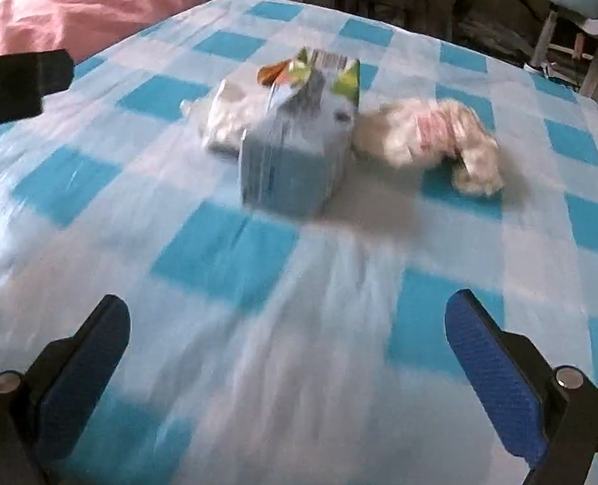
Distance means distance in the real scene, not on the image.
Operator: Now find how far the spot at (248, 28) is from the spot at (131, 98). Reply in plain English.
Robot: It's about 17.0 cm.
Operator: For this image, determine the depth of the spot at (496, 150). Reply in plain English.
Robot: Looks like 22.3 cm.
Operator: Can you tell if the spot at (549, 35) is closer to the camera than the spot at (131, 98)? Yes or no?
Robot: No.
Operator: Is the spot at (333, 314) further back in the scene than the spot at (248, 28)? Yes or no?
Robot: No.
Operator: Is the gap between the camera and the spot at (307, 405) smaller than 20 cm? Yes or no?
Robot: Yes.
